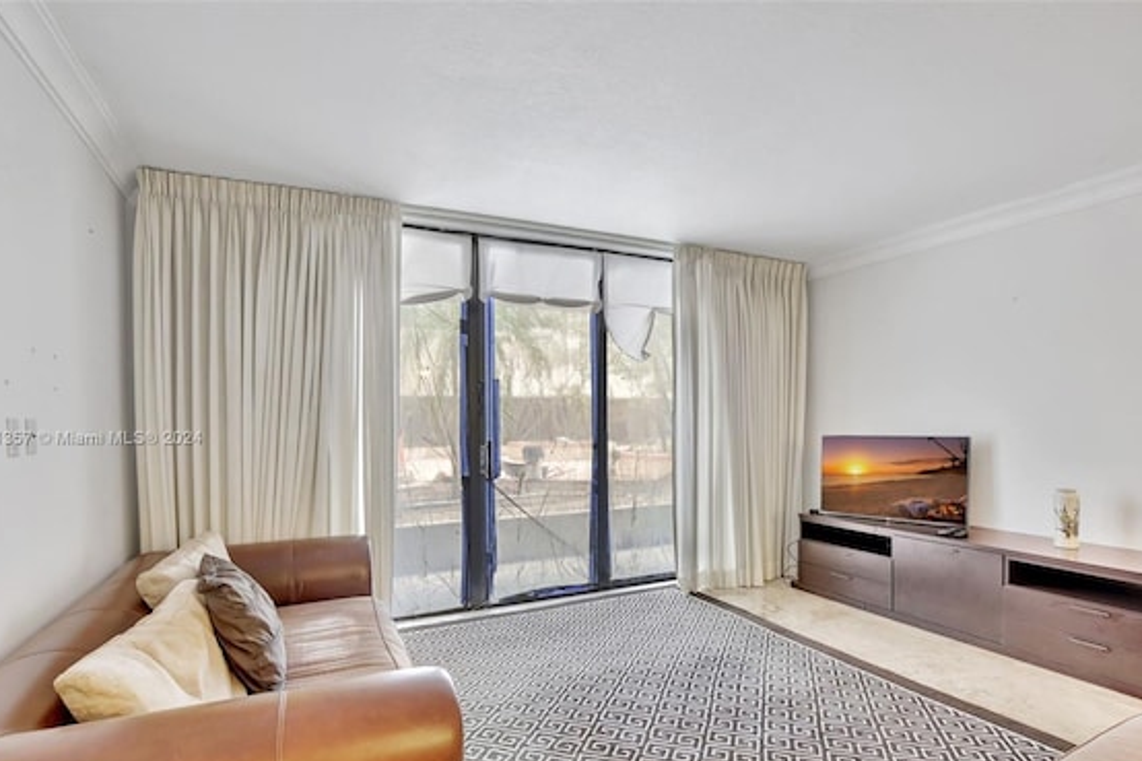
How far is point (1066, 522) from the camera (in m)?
3.160
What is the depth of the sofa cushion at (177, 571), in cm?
211.9
